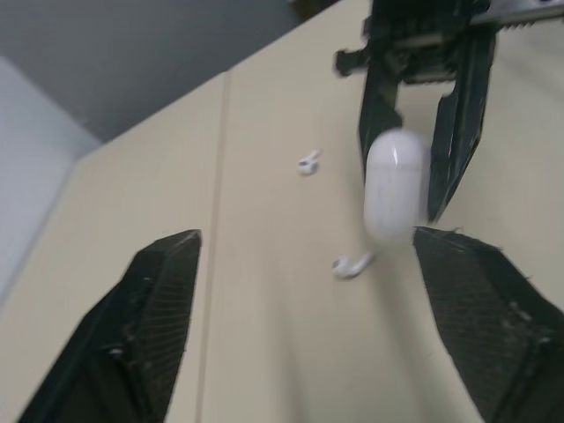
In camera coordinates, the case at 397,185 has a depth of 12.9 cm.
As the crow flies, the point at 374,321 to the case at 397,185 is 11.8 cm.
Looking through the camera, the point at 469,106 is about 12.7 cm away.
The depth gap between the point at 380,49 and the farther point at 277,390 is 6.6 cm.
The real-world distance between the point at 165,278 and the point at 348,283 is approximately 18.7 cm.
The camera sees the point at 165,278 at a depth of 7.0 cm.
